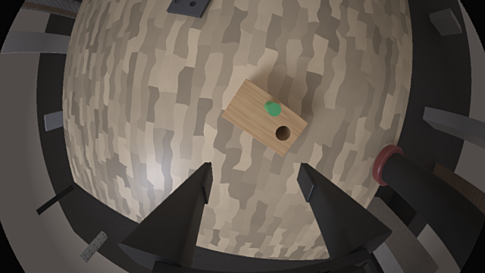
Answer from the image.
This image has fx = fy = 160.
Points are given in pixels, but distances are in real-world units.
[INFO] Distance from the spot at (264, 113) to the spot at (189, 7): 212 mm
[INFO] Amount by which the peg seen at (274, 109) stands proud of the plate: 45 mm
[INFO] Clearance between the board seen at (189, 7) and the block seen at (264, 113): 131 mm
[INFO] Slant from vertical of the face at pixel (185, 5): 90°
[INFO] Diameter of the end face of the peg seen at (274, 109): 13 mm
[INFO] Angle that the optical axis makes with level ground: 74°
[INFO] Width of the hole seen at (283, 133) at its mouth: 20 mm
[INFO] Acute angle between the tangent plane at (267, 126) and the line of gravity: 90°
